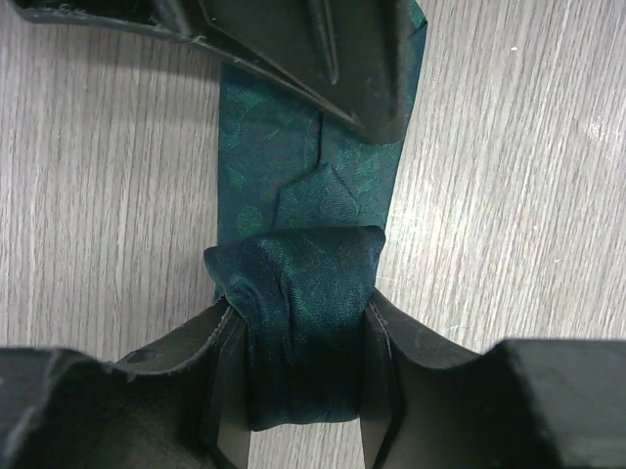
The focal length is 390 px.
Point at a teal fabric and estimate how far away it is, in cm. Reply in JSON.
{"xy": [294, 261], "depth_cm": 12.1}
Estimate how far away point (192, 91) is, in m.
0.15
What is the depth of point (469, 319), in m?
0.17
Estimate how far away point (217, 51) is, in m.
0.11
